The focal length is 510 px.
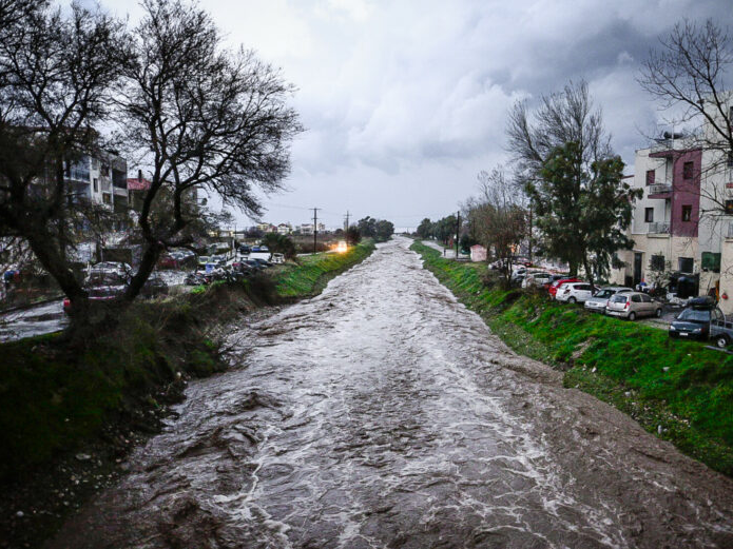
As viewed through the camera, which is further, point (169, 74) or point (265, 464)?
point (169, 74)

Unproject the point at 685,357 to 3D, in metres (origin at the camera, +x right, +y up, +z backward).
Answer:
(10.53, -2.75, -16.46)

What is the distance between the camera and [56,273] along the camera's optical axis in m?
14.6

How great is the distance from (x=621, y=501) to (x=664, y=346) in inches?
366

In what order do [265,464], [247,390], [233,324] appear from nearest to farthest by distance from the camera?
1. [265,464]
2. [247,390]
3. [233,324]

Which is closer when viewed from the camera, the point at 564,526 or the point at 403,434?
the point at 564,526

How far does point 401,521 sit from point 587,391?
1013 cm

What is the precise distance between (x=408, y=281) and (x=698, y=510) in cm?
4439

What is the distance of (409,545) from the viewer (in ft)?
30.0

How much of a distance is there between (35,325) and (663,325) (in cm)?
2547

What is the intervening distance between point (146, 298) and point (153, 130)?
647cm

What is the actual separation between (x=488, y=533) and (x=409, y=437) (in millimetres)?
4556

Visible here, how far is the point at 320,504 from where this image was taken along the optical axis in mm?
10639

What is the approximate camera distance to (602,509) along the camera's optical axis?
10.1 m

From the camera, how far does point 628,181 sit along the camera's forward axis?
43.3m

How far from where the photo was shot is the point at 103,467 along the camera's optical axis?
11.9 metres

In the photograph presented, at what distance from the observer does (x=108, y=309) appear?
53.9 ft

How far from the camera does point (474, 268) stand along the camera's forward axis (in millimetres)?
54968

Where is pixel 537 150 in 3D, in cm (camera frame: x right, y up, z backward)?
(1313, 954, -3880)

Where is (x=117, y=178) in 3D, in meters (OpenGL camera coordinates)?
(-28.98, 11.22, -61.93)

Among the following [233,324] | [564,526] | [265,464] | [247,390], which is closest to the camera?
[564,526]

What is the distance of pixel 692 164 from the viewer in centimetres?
3409

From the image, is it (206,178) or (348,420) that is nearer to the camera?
(348,420)
